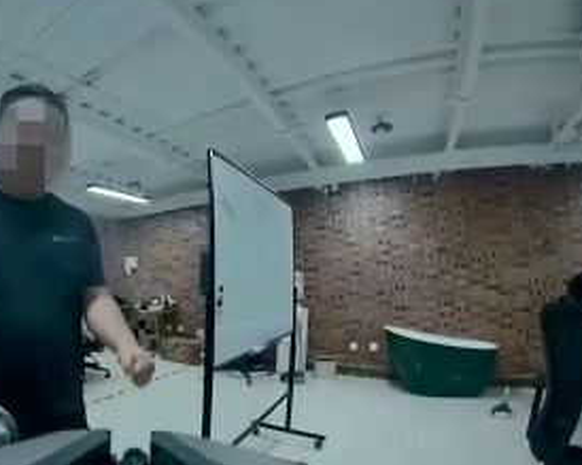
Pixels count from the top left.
Q1. Out of pixel (1, 238) and pixel (317, 381), which one is the farther away? Use a full sentence.
A1. From the camera's viewpoint, the farther of pixel (1, 238) and pixel (317, 381) is pixel (317, 381).

Q2. Would you say pixel (113, 47) lies more than 3 m from where the camera is? (yes/no)
A2. No.

Q3. What's the 3D distance pixel (317, 381) to pixel (275, 145)? Roughly is fine. Use a full sentence.
A3. The 3D distance between pixel (317, 381) and pixel (275, 145) comes to 3.0 m.

Q4. Which is at a greater distance from the camera, pixel (94, 364) or pixel (275, 145)? Use a full sentence.
A4. Depth comparison of pixel (94, 364) and pixel (275, 145): the farther is pixel (275, 145).

Q5. Work out how far pixel (98, 141) is from pixel (122, 73). Roughly is fine. Use a full sentence.
A5. Measured point to point, pixel (98, 141) and pixel (122, 73) are 1.3 m apart.

Q6. Calculate the distance from pixel (1, 238) to pixel (94, 364). Roughly is fine. Use a full sentence.
A6. Measured point to point, pixel (1, 238) and pixel (94, 364) are 3.6 m apart.

Q7. Pixel (122, 73) and pixel (98, 141): which one is nearer to the camera? Use a full sentence.
A7. In this photo, of pixel (122, 73) and pixel (98, 141), the one closer to the camera is pixel (122, 73).

